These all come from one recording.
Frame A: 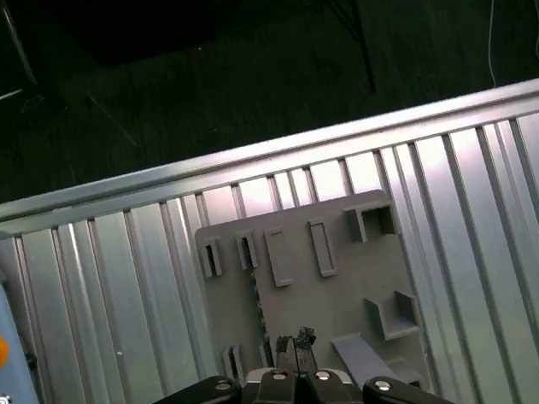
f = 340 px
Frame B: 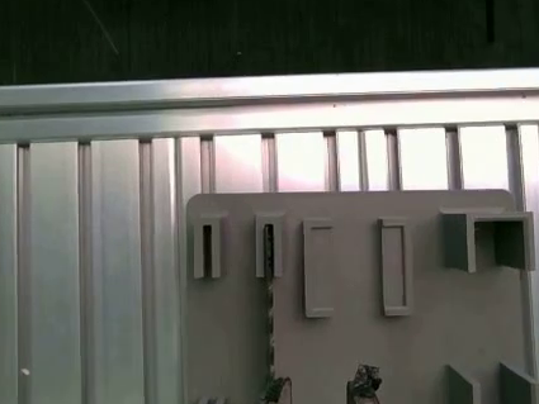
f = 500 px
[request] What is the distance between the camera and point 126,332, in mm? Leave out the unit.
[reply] 322
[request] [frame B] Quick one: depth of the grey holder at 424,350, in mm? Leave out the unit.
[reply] 312
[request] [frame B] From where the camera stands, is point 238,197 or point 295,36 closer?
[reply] point 238,197
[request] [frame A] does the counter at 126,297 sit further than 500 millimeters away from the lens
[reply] No.
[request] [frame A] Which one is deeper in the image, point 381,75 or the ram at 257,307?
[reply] point 381,75
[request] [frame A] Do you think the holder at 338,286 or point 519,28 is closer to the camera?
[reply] holder at 338,286
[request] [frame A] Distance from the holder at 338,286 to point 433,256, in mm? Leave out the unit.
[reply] 110
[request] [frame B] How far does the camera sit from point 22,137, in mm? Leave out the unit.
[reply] 325
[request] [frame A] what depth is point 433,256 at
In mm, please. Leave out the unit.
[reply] 363
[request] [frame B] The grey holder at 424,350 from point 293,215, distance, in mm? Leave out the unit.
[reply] 117
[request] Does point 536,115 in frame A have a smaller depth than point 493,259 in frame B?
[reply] No.
